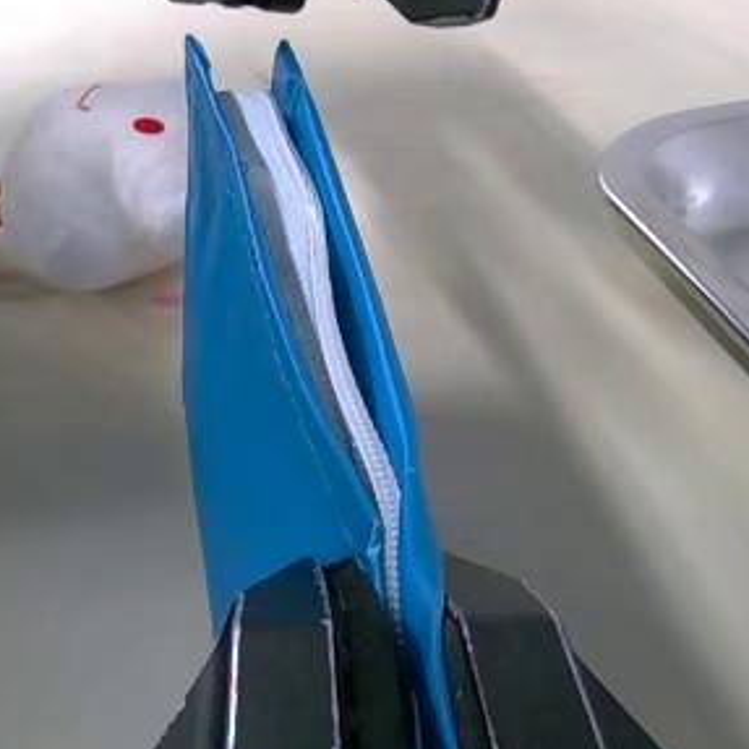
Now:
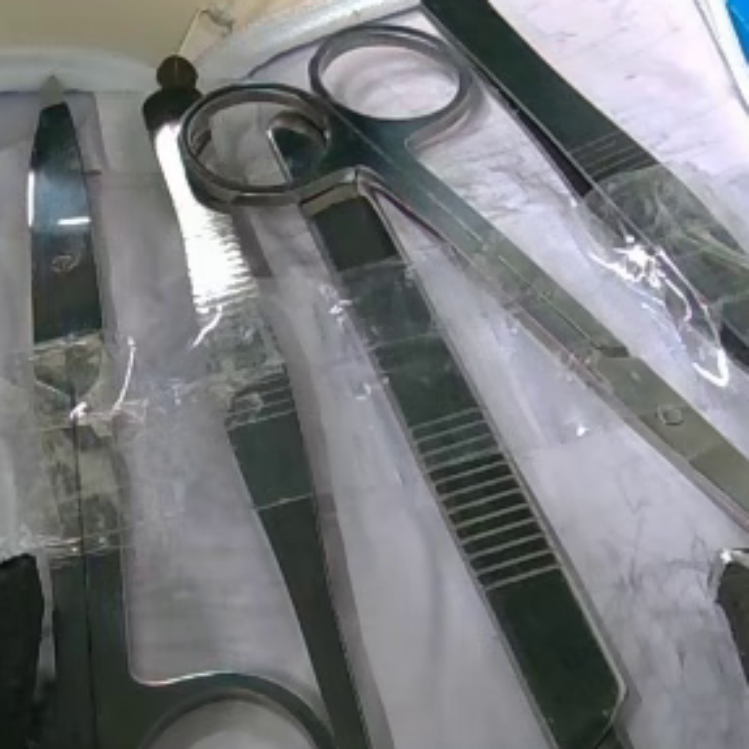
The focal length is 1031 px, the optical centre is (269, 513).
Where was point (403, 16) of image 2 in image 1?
hidden
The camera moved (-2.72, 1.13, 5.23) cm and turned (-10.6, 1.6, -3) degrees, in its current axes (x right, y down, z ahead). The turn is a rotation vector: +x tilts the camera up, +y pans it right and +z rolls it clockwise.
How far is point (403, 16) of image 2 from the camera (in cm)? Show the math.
In image 1: hidden, so can't triangulate
Depth by eye ≈ 16.1 cm
